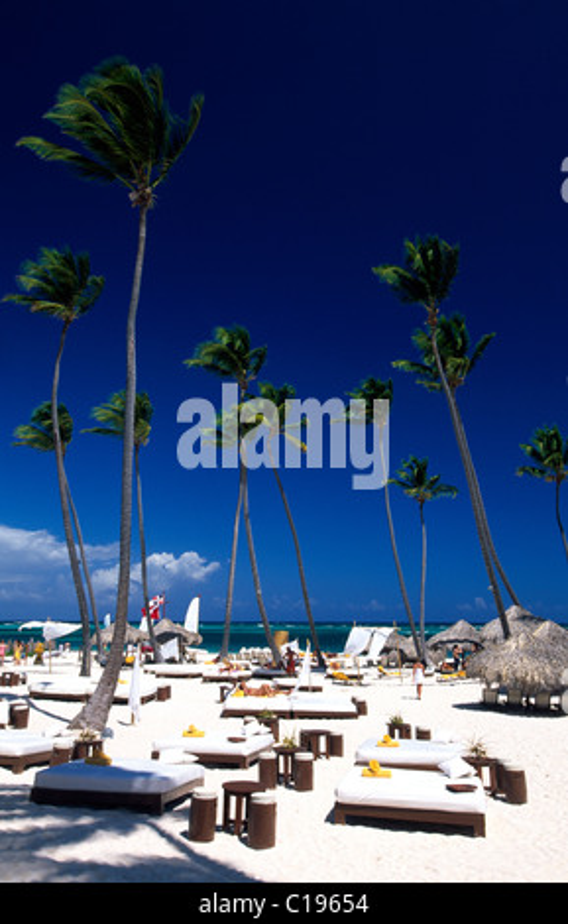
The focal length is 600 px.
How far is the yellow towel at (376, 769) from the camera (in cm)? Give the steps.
Endpoints: (362, 770), (390, 771)
Real span ≈ 34.4 cm
Span in the image = √((390 - 362)² + (771 - 770)²) = 28 px
Depth = focal length · real span / span in the image = 600 · 34.4 / 28 = 737.1 cm
